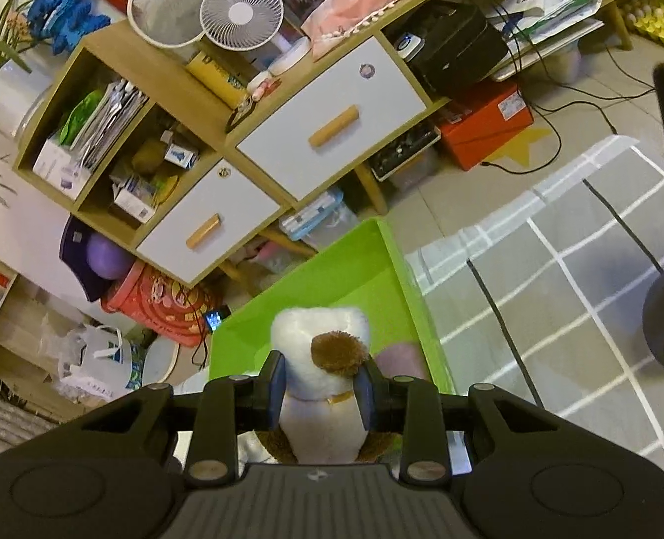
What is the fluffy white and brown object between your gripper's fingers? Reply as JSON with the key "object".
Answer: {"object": "plush toy"}
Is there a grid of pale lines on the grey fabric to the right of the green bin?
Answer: Yes, pale lines cross the grey fabric in a grid.
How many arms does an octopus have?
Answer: An octopus has eight arms.
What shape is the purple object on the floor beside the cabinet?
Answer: Round, like a ball
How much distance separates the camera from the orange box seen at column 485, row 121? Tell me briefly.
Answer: Depth: 75.6 centimetres.
